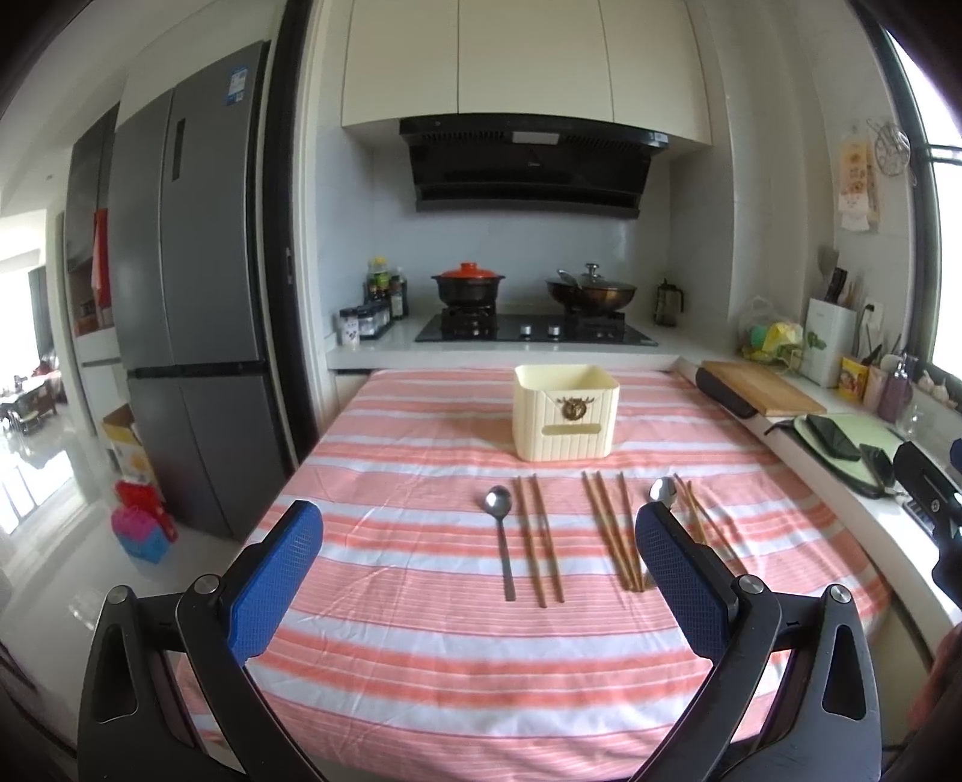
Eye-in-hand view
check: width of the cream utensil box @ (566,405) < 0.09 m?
no

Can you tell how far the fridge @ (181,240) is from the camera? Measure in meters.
approx. 0.818 m

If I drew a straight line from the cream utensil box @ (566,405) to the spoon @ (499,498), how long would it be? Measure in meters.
approx. 0.173 m

